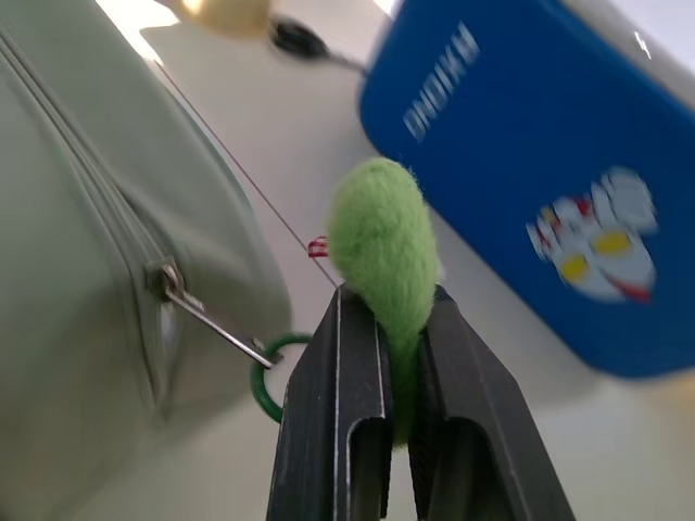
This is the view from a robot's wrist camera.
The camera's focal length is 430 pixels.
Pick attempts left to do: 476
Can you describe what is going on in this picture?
A dark gripper is holding a fuzzy green object above a pale surface. On the left is a pale green fabric item with a zipper and a green ring hanging near its metal pull. On the right is a blue object with white lettering and a cartoon figure on it.
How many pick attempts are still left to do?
476 pick attempts
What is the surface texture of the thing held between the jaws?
Soft and fuzzy, like felt
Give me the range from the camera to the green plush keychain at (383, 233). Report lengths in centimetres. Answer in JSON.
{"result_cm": 7.1}
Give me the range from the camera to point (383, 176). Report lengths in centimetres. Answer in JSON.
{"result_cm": 7.7}
